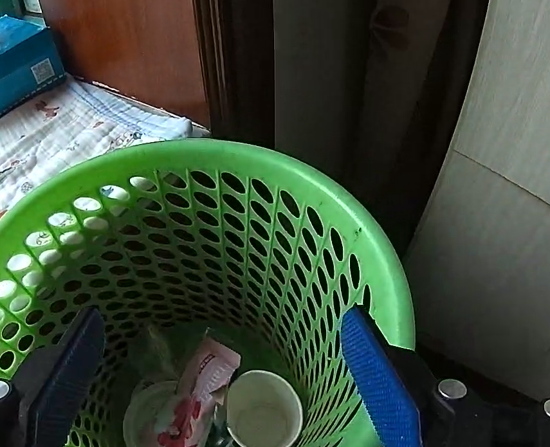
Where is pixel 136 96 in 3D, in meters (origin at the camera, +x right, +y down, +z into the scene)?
(-0.155, -0.145, 0.412)

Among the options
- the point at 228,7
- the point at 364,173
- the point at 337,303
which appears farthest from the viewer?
the point at 364,173

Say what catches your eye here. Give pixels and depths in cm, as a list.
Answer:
- pink wrapper (195, 409): 31.0 cm
- basket (375, 280): 22.0 cm
- paper cup (263, 412): 31.3 cm

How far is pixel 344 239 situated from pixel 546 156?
13.00 inches

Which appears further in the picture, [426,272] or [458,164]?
[426,272]

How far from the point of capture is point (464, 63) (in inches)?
22.63

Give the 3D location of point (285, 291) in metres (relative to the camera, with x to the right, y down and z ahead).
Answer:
(0.009, 0.059, 0.339)

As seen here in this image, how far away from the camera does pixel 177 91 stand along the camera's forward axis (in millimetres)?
367

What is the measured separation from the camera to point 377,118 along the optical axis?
63.4 centimetres

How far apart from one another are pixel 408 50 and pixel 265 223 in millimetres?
382

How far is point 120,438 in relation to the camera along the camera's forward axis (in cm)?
33.1

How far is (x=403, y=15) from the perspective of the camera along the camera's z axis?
477 millimetres

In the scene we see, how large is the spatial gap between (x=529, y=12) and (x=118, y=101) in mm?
471

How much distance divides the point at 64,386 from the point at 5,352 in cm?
19.2

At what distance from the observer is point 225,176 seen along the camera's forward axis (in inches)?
11.33

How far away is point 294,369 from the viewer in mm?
376

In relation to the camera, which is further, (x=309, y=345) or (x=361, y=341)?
(x=309, y=345)

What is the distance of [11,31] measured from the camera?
0.413m
